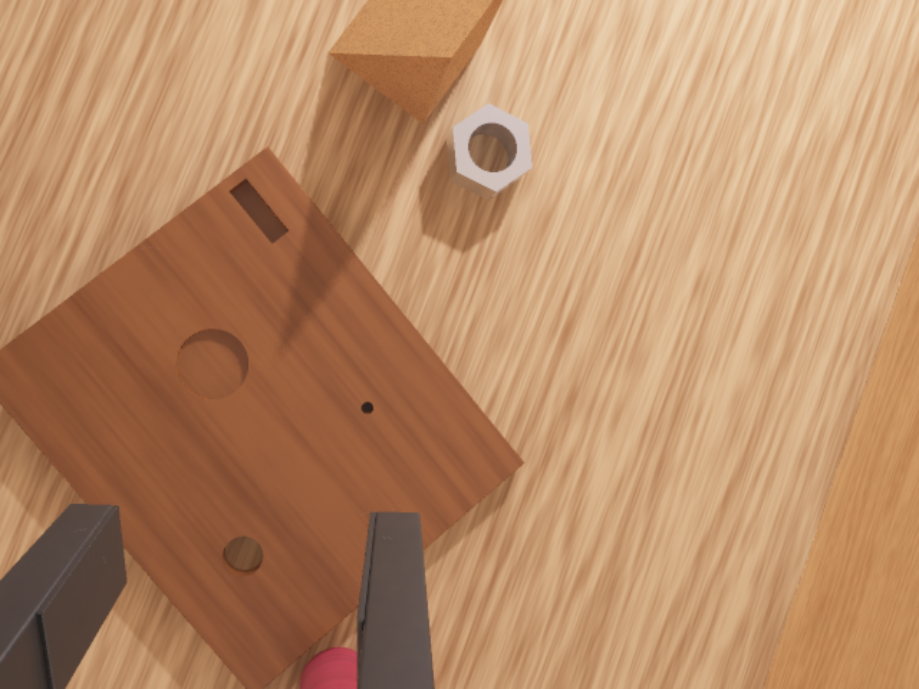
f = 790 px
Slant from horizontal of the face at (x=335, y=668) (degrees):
90 degrees
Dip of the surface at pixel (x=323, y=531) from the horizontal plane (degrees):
0 degrees
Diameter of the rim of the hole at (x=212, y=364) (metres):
0.034 m
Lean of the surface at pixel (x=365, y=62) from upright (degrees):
0 degrees
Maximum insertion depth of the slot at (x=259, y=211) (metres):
0.007 m
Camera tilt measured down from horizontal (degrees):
80 degrees
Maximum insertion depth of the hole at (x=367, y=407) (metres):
0.012 m
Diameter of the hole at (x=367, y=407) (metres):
0.006 m
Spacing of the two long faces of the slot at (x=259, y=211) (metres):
0.010 m
